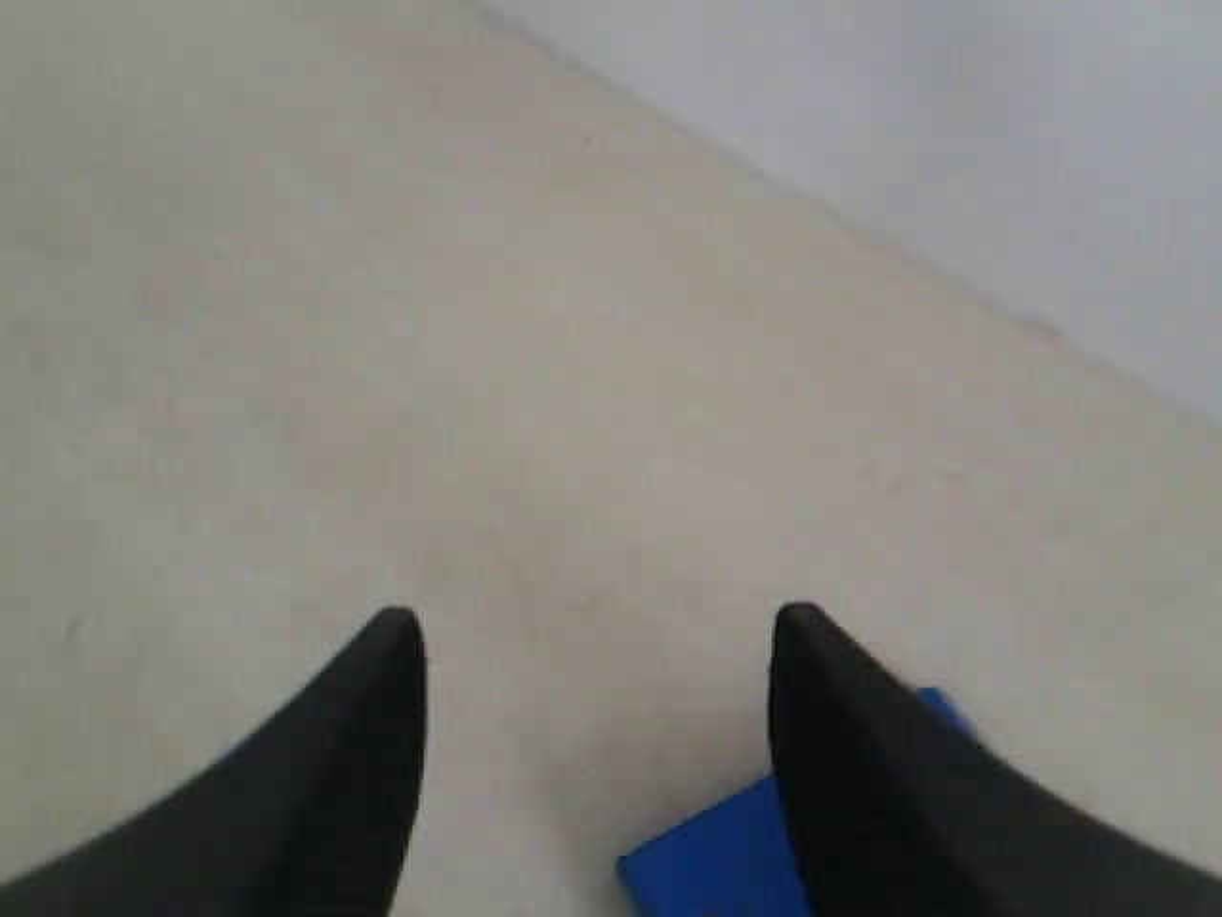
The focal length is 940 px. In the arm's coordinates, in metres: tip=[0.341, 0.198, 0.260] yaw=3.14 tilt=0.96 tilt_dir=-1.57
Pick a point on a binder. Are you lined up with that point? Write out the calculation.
Binder: pixel (716, 860)
Where the gripper would land if it went straight down: below the picture
Offset right in the picture ≈ 0.045 m
Offset up in the picture ≈ 0.022 m
Picture right, in the arm's axes = (cos(yaw), sin(yaw)) = (cos(3.14), sin(3.14)) = (-1.000, 0.002)
Picture up, in the arm's axes = (-sin(yaw), cos(yaw)) = (-0.002, -1.000)
Move = offset right × picture right + offset up × picture up = 0.045 × (-1.000, 0.002) + 0.022 × (-0.002, -1.000) = (-0.045, -0.022) m
Goal = tip + move = (0.341, 0.198) + (-0.045, -0.022) = (0.296, 0.176) m
Length of the move = √((-0.045)² + (-0.022)²) = 0.050 m
Lined up (within 0.02 m)? 0.050 ≥ 0.02, so no
